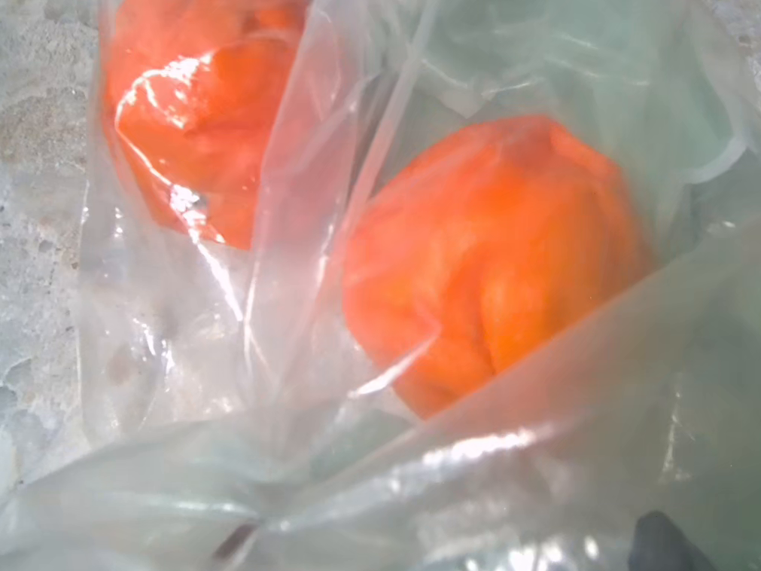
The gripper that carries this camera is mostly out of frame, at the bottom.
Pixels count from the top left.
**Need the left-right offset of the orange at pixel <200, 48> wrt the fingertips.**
Left 7.6 centimeters.

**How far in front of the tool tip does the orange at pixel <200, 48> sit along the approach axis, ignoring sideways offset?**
Around 10.2 centimeters.

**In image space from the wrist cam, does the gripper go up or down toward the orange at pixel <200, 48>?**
Up.

